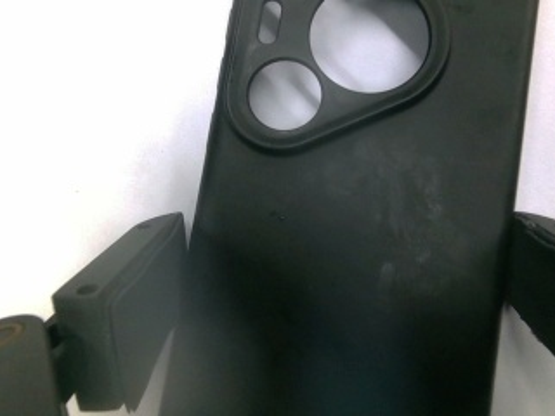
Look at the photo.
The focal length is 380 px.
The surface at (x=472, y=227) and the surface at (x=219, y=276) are 5.5cm apart.
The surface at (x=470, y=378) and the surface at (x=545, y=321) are 2.0cm apart.
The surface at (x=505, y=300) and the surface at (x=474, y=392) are 2.1cm apart.
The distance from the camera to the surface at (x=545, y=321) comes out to 6.9cm.
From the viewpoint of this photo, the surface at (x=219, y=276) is 8.4cm away.
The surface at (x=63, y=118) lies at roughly 10.9cm from the camera.
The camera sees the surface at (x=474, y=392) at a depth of 7.7cm.
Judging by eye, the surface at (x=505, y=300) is 7.9cm from the camera.
